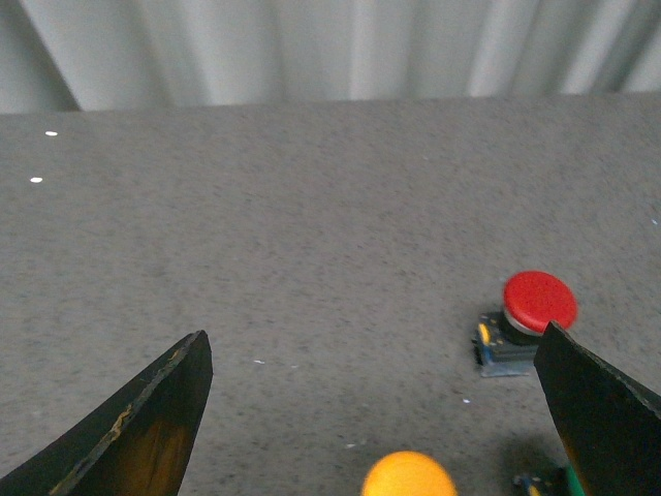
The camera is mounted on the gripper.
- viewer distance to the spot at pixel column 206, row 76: 0.47 m
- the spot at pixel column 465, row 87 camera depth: 0.49 m
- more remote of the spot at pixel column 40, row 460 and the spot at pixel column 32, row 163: The spot at pixel column 32, row 163
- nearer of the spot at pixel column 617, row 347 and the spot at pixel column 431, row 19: The spot at pixel column 617, row 347
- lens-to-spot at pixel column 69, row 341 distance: 0.29 m
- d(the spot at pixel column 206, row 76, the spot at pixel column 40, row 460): 0.48 m
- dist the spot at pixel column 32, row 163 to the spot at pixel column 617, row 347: 0.55 m
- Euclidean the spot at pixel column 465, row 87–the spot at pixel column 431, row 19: 0.09 m
